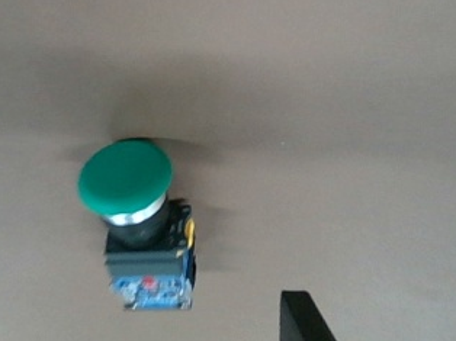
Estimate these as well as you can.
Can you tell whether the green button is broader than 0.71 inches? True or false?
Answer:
True.
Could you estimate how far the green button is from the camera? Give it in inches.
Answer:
Approx. 8.9 inches.
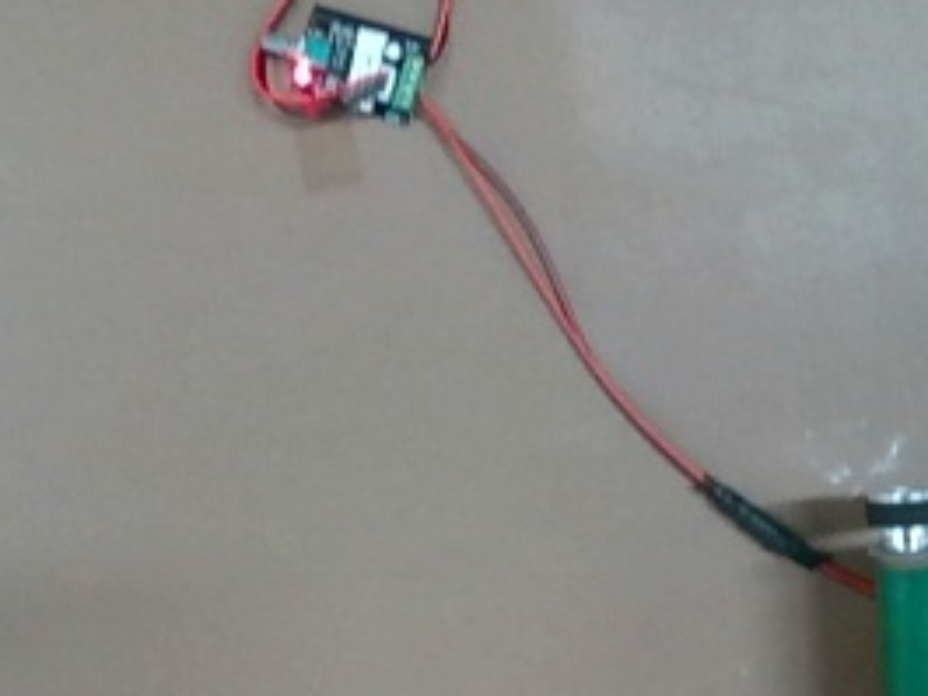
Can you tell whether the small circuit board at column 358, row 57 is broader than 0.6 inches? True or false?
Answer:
True.
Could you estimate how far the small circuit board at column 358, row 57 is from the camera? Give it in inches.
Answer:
Approx. 20.8 inches.
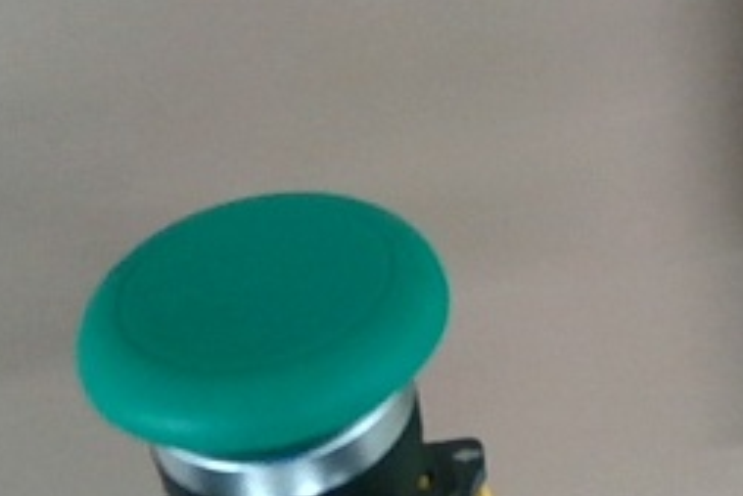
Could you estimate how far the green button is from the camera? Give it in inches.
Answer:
Approx. 4.7 inches.
